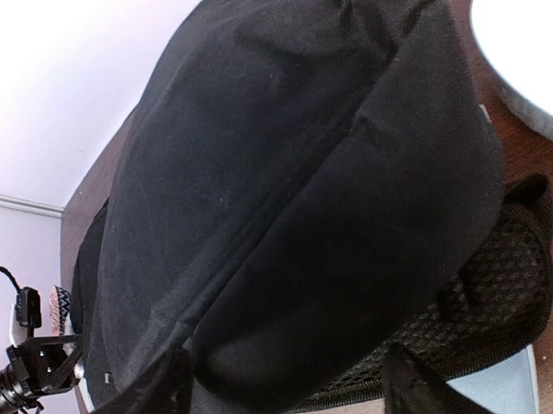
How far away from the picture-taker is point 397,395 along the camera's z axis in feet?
0.25

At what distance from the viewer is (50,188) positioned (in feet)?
2.04

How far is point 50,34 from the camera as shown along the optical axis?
29.7 centimetres

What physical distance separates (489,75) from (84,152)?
2.351 feet

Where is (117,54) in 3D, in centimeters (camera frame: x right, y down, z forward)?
(-26.7, -24.7, 38.5)

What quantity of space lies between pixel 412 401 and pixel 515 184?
0.14 m

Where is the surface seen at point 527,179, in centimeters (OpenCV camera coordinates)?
(14.9, -1.5, 13.3)

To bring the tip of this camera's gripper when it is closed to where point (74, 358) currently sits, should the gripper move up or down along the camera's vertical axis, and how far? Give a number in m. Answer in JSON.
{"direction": "down", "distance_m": 0.125}

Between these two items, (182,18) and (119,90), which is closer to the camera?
(182,18)

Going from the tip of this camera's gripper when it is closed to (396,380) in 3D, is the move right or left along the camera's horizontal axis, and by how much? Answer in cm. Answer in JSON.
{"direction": "right", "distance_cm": 3.5}

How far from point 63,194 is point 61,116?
318 mm

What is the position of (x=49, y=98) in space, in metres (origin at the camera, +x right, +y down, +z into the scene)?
(-0.427, -0.197, 0.399)

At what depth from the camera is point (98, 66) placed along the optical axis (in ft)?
1.28

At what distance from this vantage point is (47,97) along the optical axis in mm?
397

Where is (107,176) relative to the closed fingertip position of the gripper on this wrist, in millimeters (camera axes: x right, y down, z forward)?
(-328, -109, 393)

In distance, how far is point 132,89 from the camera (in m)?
0.46

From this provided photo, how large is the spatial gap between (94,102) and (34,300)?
36.4 cm

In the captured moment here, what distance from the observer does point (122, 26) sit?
0.34 m

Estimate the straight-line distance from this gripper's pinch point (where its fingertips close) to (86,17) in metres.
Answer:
0.49

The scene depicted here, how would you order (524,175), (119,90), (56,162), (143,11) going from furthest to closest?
1. (56,162)
2. (119,90)
3. (143,11)
4. (524,175)

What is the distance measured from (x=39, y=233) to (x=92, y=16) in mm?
657

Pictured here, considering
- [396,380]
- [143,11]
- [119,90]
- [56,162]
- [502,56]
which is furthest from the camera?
[56,162]

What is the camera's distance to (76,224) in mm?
569

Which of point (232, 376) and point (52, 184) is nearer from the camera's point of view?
point (232, 376)

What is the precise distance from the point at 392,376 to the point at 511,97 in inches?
5.75

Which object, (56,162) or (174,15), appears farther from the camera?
(56,162)

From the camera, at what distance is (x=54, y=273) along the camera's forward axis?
64.6 cm
